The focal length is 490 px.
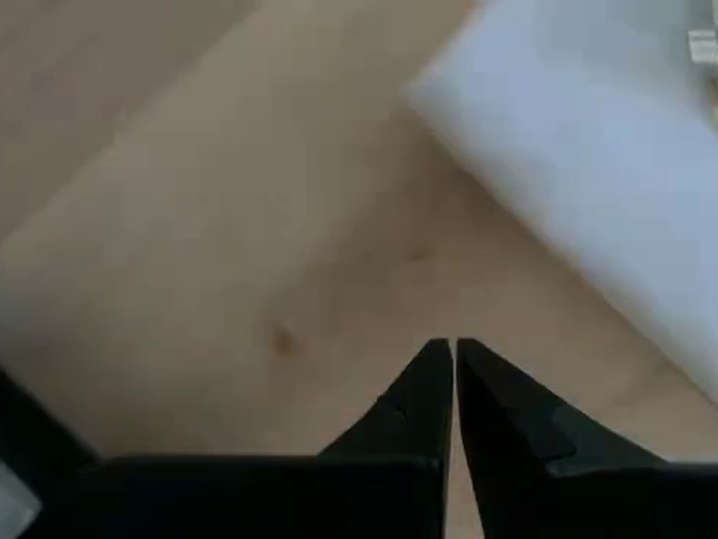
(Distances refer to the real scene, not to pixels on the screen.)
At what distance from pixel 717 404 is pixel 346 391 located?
10.6cm

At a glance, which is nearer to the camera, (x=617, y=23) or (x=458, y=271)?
(x=617, y=23)

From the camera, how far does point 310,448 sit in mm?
139

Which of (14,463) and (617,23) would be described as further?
(14,463)

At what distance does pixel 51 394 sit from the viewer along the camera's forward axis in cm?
13.7

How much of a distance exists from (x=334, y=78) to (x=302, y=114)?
12mm

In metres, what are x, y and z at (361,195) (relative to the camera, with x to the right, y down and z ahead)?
(0.001, -0.019, 0.124)

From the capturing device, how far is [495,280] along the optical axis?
0.13m

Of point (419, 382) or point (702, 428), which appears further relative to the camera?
point (702, 428)

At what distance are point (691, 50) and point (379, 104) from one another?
71mm

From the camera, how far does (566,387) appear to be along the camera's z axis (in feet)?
0.43

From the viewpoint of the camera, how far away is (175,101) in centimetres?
12.2

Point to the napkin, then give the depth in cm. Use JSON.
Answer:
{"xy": [658, 256], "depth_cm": 11.4}

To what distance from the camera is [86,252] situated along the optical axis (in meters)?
0.13

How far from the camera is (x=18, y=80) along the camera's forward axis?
0.12 meters

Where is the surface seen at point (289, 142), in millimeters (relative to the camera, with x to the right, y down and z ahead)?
(-17, -32, 123)

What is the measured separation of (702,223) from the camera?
0.11 m
